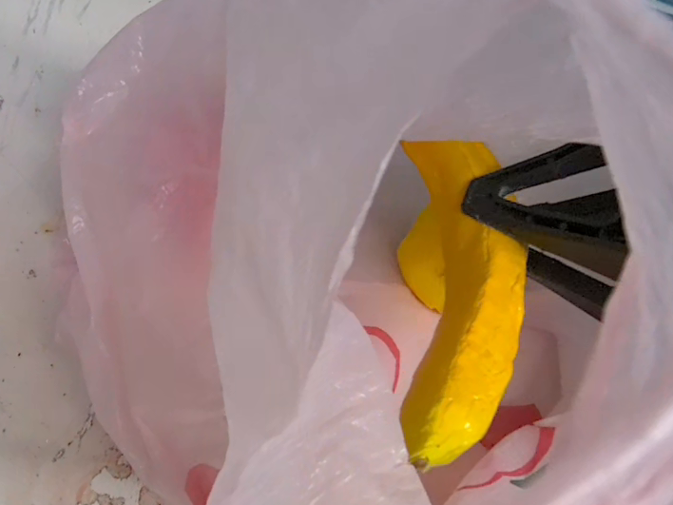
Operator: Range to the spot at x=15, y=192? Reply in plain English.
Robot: The spot at x=15, y=192 sits about 319mm away.
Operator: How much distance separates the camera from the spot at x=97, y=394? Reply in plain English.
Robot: It's about 263mm away.
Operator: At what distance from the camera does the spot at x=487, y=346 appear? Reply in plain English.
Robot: Estimated at 264mm.
